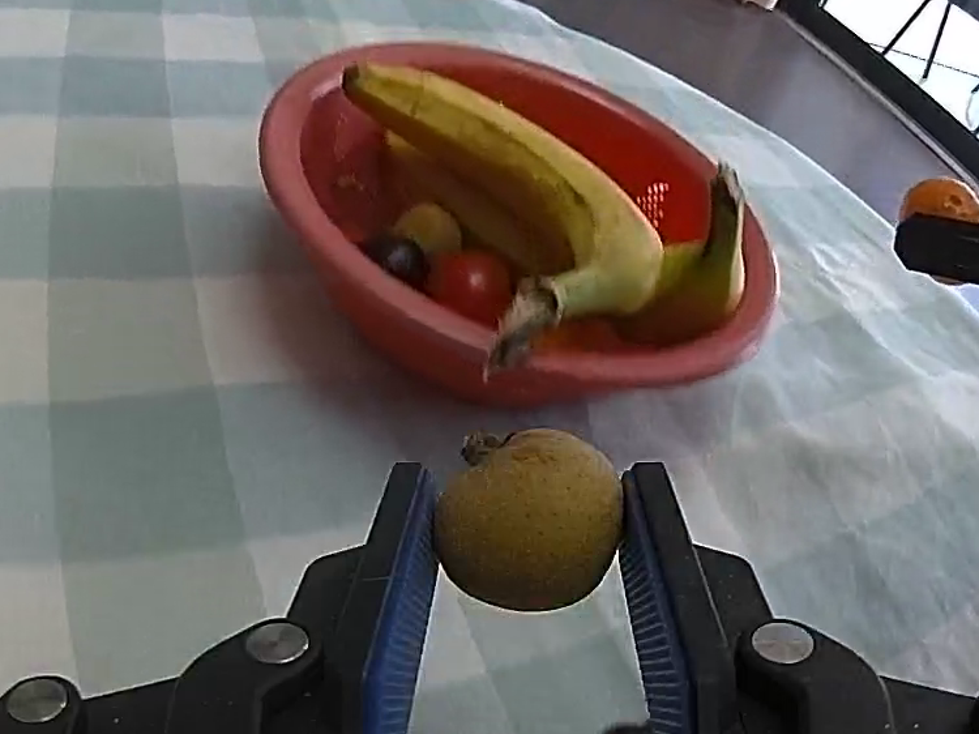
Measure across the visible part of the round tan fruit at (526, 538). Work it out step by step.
Real span ≈ 2.6 cm
Opposite edges: (523, 610), (533, 430)
Apparent span = sqrt((533 - 523)^2 + (610 - 430)^2) = 180 px
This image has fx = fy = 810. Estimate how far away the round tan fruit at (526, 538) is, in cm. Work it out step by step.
Depth = focal length * real span / apparent span = 810 * 2.6 / 180 = 11.7 cm
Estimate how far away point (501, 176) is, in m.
0.288
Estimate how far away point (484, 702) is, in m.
0.201
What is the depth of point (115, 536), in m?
0.197
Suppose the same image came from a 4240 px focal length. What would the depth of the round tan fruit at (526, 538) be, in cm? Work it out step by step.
Depth = focal length * real span / apparent span = 4240 * 2.6 / 180 = 61.2 cm
